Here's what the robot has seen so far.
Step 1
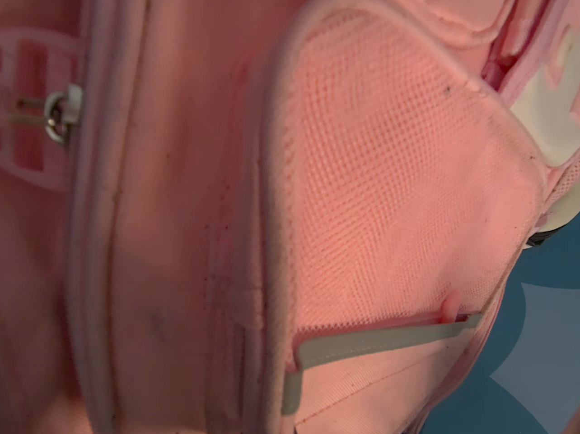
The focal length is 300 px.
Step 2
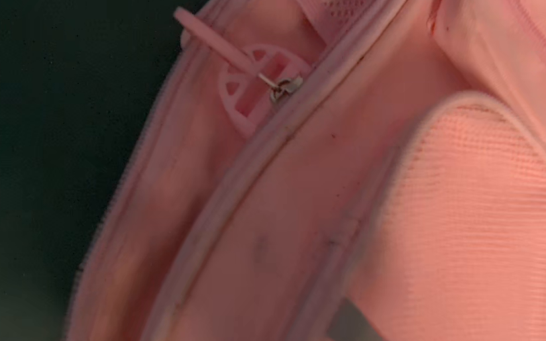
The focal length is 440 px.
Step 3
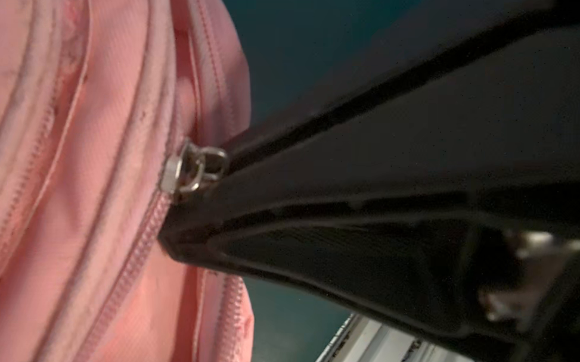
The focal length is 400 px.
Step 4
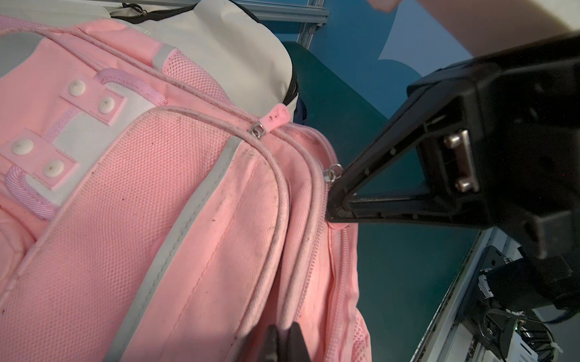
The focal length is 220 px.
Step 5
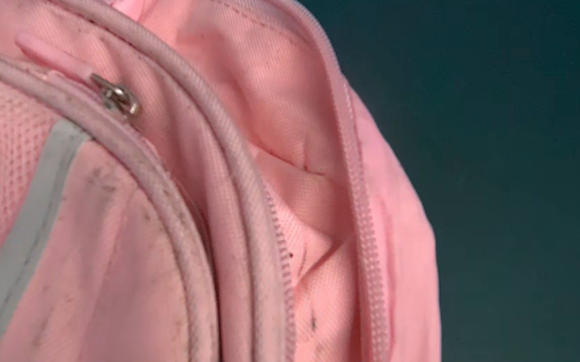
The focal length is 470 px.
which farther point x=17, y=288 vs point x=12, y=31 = Point x=12, y=31
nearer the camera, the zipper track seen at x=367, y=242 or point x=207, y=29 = The zipper track seen at x=367, y=242
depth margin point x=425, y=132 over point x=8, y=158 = 8.0 inches
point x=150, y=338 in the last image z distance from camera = 3.4 inches
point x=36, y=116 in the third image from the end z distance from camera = 3.1 inches
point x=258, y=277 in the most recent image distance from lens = 3.3 inches
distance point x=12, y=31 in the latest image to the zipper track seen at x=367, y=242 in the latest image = 4.1 inches
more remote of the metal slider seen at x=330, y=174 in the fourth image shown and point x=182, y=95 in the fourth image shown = Point x=182, y=95 in the fourth image shown
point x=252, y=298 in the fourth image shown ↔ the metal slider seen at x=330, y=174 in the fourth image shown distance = 2.9 inches
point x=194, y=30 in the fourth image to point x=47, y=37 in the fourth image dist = 8.8 inches
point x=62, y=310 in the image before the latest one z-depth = 4.0 inches
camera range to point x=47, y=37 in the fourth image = 6.7 inches
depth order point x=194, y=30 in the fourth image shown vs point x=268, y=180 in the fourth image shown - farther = Point x=194, y=30 in the fourth image shown
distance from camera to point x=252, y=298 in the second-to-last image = 3.6 inches
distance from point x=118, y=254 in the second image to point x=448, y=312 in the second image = 4.1 inches
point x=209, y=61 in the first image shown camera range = 2.6 inches
